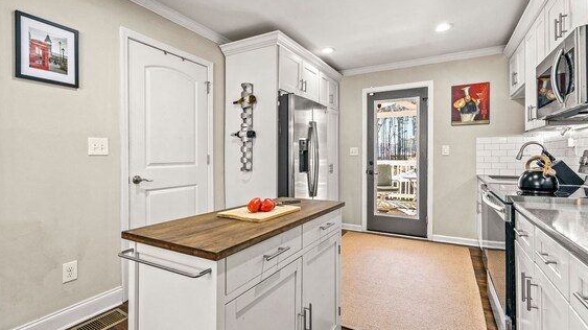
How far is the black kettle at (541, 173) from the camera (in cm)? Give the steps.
Edges: (538, 154), (538, 194)
Real span ~ 24.6 cm
Apparent span = 194 - 154 = 40 px
Focal length ~ 300 px
Depth = focal length * real span / apparent span = 300 * 24.6 / 40 = 184.5 cm
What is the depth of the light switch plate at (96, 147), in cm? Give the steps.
Edges: (87, 146), (108, 146)
Real span ~ 15.3 cm
Apparent span = 108 - 87 = 21 px
Depth = focal length * real span / apparent span = 300 * 15.3 / 21 = 218.6 cm
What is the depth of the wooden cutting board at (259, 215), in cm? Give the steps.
Edges: (217, 214), (300, 209)
Real span ~ 39.2 cm
Apparent span = sqrt((300 - 217)**2 + (214 - 209)**2) = 83 px
Depth = focal length * real span / apparent span = 300 * 39.2 / 83 = 141.7 cm
